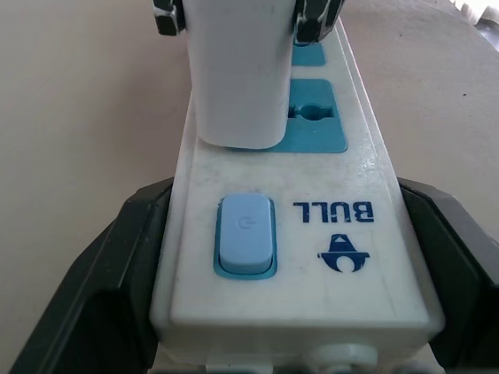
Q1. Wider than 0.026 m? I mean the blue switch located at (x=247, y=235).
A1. Nope.

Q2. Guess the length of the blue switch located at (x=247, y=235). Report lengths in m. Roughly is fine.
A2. 0.02 m.

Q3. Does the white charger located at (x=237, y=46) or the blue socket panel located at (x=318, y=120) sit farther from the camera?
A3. The blue socket panel.

